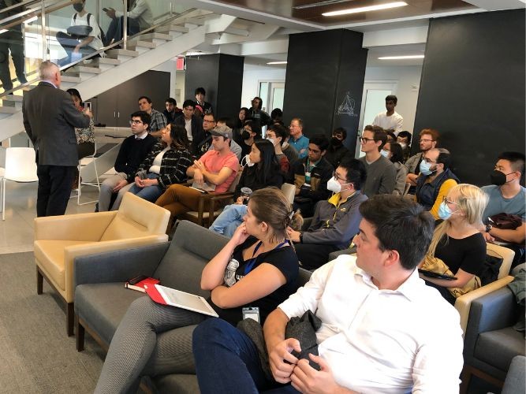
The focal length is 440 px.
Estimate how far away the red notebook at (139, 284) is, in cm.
279.3
